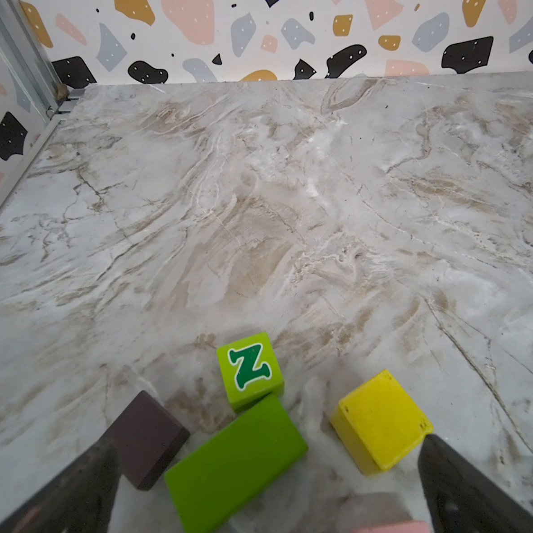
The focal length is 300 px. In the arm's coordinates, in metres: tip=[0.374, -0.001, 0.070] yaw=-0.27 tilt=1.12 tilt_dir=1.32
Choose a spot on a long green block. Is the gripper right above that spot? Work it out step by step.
Long green block: pixel (236, 468)
Spot straight below the gripper: (272, 474)
Offset right in the picture ≈ -0.015 m
Offset up in the picture ≈ 0.002 m
Picture right, in the arm's axes = (cos(yaw), sin(yaw)) = (cos(-0.27), sin(-0.27)) = (0.964, -0.267)
Picture up, in the arm's axes = (-sin(yaw), cos(yaw)) = (0.267, 0.964)
Move = offset right × picture right + offset up × picture up = -0.015 × (0.964, -0.267) + 0.002 × (0.267, 0.964) = (-0.014, 0.006) m
Goal = tip + move = (0.374, -0.001) + (-0.014, 0.006) = (0.360, 0.005) m
Length of the move = √((-0.014)² + 0.006²) = 0.015 m
Lined up (within 0.02 m)? 0.015 < 0.02, so yes
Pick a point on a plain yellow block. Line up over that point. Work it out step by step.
Plain yellow block: pixel (379, 422)
Spot straight below the gripper: (272, 474)
Offset right in the picture ≈ 0.045 m
Offset up in the picture ≈ 0.016 m
Picture right, in the arm's axes = (cos(yaw), sin(yaw)) = (cos(-0.27), sin(-0.27)) = (0.964, -0.267)
Picture up, in the arm's axes = (-sin(yaw), cos(yaw)) = (0.267, 0.964)
Move = offset right × picture right + offset up × picture up = 0.045 × (0.964, -0.267) + 0.016 × (0.267, 0.964) = (0.048, 0.003) m
Goal = tip + move = (0.374, -0.001) + (0.048, 0.003) = (0.422, 0.002) m
Length of the move = √(0.048² + 0.003²) = 0.048 m
Lined up to begin with (within 0.02 m)? 0.048 ≥ 0.02, so no
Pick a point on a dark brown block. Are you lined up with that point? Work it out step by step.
Dark brown block: pixel (147, 438)
Spot straight below the gripper: (272, 474)
Offset right in the picture ≈ -0.057 m
Offset up in the picture ≈ 0.013 m
Picture right, in the arm's axes = (cos(yaw), sin(yaw)) = (cos(-0.27), sin(-0.27)) = (0.964, -0.267)
Picture up, in the arm's axes = (-sin(yaw), cos(yaw)) = (0.267, 0.964)
Move = offset right × picture right + offset up × picture up = -0.057 × (0.964, -0.267) + 0.013 × (0.267, 0.964) = (-0.051, 0.028) m
Goal = tip + move = (0.374, -0.001) + (-0.051, 0.028) = (0.323, 0.027) m
Length of the move = √((-0.051)² + 0.028²) = 0.058 m
Lined up (within 0.02 m)? 0.058 ≥ 0.02, so no
